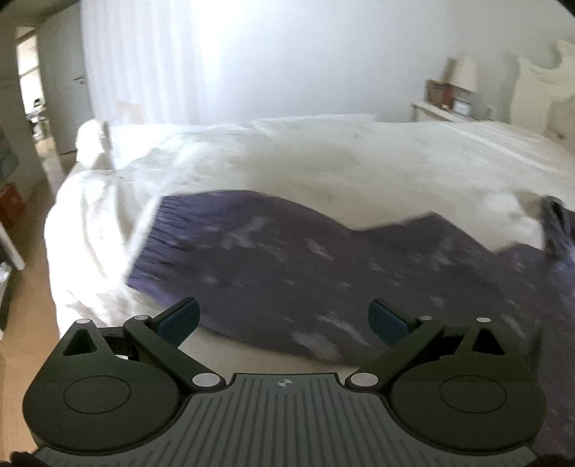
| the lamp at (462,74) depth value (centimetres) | 113.7 |
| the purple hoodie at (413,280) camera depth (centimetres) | 22.3 |
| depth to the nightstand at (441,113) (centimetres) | 119.7 |
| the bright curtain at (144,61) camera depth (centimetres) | 92.8 |
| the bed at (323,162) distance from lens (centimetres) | 40.3 |
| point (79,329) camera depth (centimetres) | 7.2 |
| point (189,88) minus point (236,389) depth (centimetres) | 96.6 |
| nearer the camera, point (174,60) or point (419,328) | point (419,328) |
